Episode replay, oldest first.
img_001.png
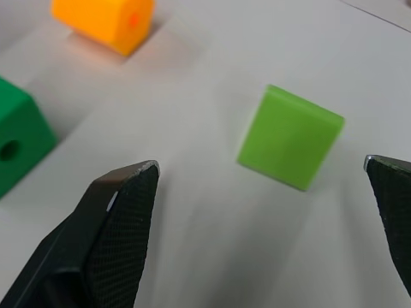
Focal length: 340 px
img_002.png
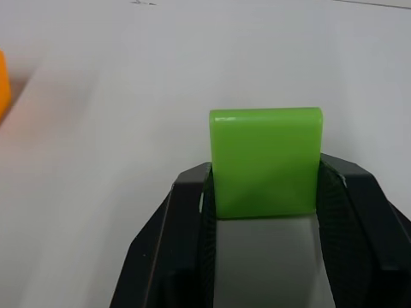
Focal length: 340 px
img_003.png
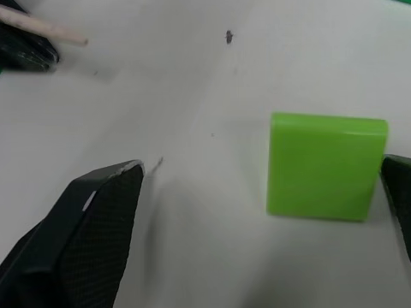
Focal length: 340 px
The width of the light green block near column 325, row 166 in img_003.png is 2.9 cm.
